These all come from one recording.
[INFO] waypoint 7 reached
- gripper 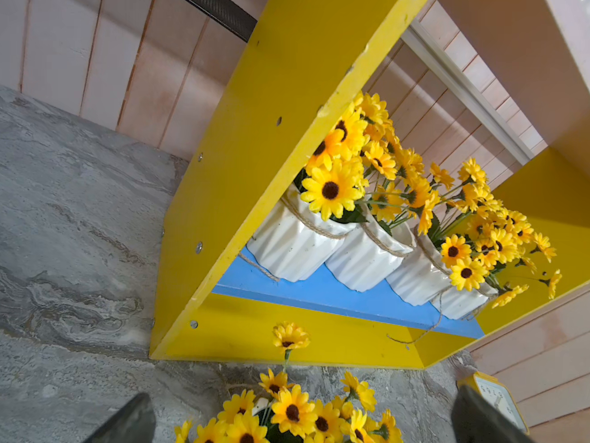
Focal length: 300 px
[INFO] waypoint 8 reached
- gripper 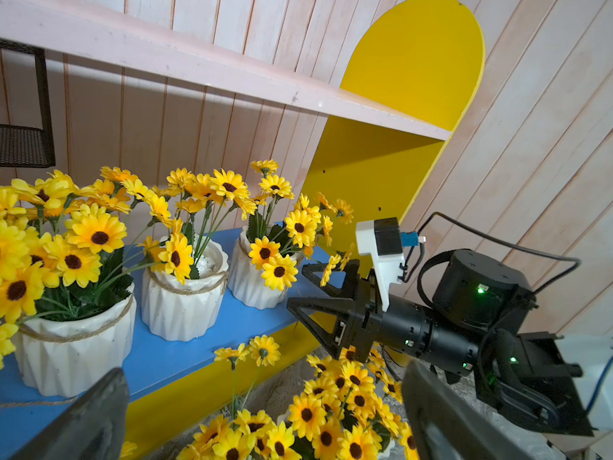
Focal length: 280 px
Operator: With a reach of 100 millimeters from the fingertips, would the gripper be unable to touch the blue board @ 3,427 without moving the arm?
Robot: Yes
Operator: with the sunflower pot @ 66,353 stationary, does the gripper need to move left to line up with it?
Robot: Yes
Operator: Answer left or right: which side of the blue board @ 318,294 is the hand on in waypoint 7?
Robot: Left
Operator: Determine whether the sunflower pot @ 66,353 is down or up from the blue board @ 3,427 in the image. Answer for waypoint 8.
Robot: Up
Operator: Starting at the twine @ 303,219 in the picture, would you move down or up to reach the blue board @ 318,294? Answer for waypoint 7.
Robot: Down
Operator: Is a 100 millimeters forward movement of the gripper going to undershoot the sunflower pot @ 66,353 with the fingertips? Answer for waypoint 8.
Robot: No
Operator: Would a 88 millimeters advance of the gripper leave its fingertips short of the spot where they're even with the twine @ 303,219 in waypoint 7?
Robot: Yes
